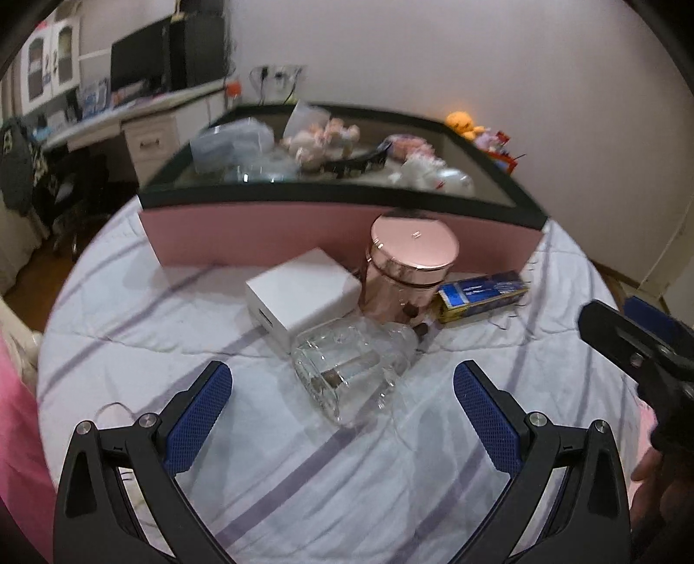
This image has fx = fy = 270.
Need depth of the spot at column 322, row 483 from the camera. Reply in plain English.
88 millimetres from the camera.

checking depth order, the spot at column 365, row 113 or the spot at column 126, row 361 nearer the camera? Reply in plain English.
It's the spot at column 126, row 361.

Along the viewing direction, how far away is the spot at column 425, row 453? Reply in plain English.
100 millimetres or so.

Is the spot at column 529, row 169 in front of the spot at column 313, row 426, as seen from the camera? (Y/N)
N

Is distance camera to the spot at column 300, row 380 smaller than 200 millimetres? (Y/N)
Y

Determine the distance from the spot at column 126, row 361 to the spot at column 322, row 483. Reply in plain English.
The distance is about 120 millimetres.

